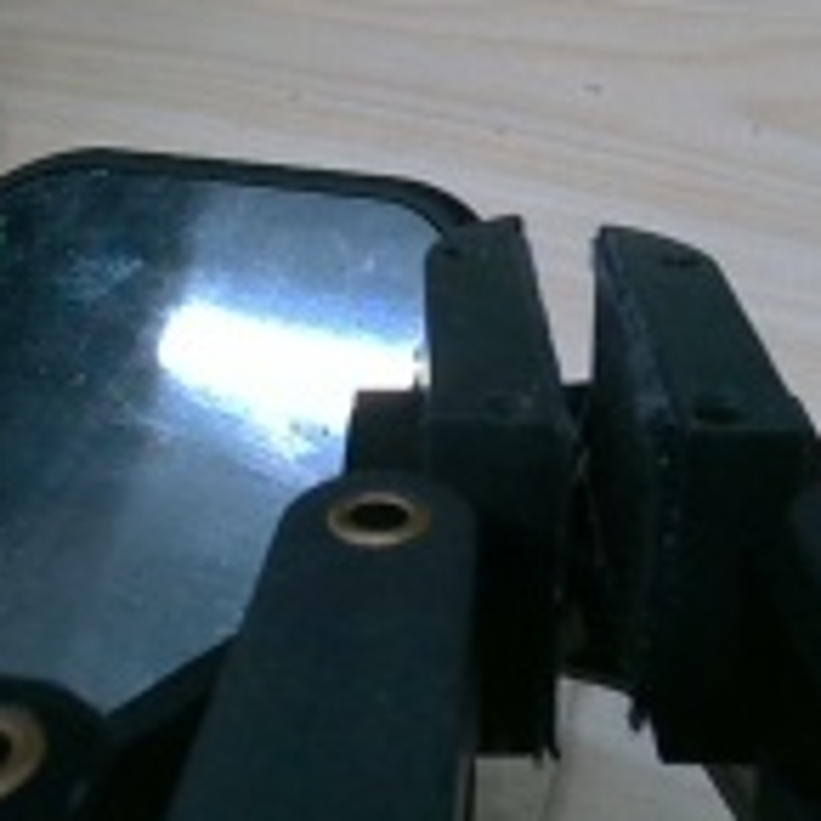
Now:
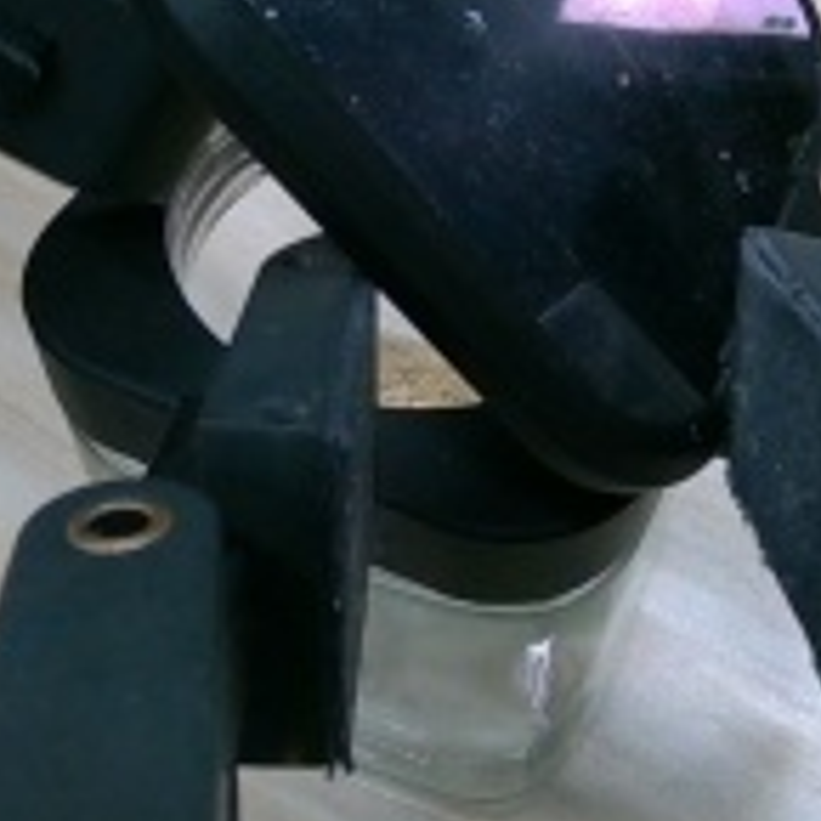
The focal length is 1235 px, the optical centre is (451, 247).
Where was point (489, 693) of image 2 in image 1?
out of view
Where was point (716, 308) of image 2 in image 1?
hidden
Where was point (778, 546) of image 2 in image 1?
on the gripper
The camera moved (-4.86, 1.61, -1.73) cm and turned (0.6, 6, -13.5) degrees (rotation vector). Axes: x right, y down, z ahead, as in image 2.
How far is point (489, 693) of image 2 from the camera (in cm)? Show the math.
In image 1: out of view, so can't triangulate
Depth by eye ~ 16.8 cm
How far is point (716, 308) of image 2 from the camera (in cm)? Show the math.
In image 1: hidden, so can't triangulate
Depth by eye ~ 12.9 cm
